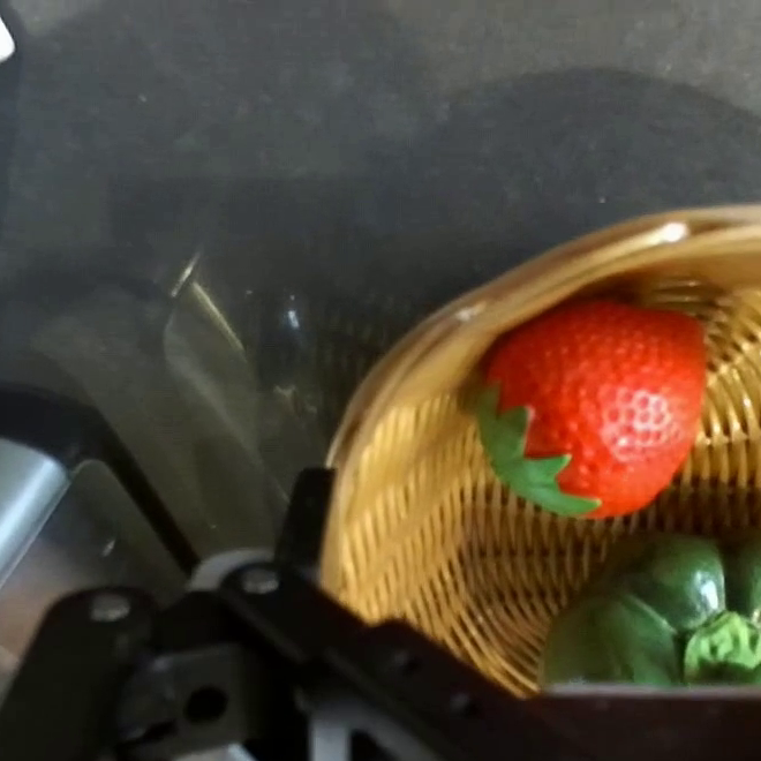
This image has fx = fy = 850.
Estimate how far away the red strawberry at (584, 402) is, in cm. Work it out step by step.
Actual span ≈ 4.4 cm
Edge pixels: (561, 515), (606, 298)
Span in pixels = √((606 − 561)² + (515 − 298)²) = 222 px
Distance from the camera = focal length × actual span / span in pixels = 850 × 4.4 / 222 = 16.8 cm
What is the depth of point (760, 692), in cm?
9.8
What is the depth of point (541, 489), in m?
0.170
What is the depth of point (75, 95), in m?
0.183
